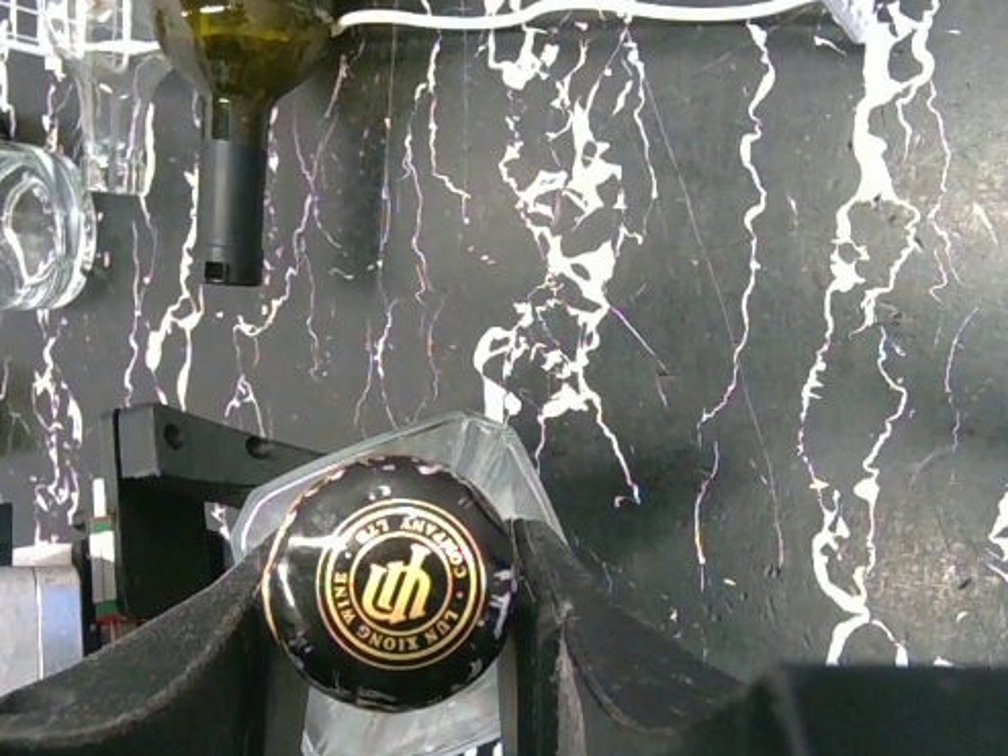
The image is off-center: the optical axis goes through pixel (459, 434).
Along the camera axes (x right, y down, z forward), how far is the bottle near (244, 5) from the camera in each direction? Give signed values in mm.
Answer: (-82, -163, 334)
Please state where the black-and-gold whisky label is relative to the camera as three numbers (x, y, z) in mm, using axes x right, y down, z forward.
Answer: (-7, 18, 110)
